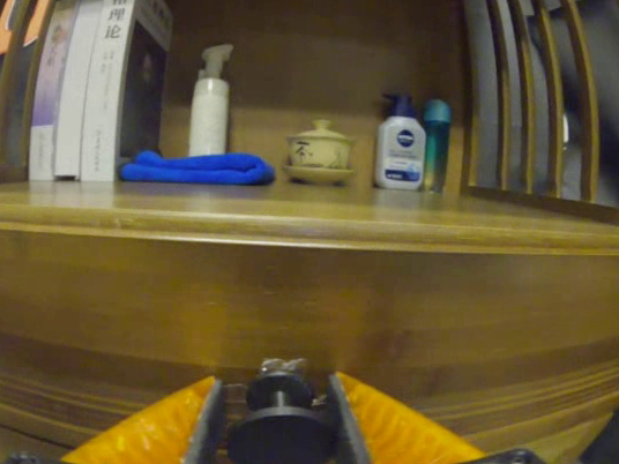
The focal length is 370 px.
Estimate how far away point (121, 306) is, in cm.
12.7
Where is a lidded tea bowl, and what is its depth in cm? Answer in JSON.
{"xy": [319, 151], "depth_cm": 39.0}
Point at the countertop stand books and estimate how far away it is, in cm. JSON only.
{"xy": [103, 79], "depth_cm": 29.9}
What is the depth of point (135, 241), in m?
0.123
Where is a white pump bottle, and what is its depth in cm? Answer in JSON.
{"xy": [209, 107], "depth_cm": 41.0}
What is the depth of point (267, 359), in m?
0.131
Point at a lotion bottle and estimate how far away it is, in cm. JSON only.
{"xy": [400, 146], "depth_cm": 42.5}
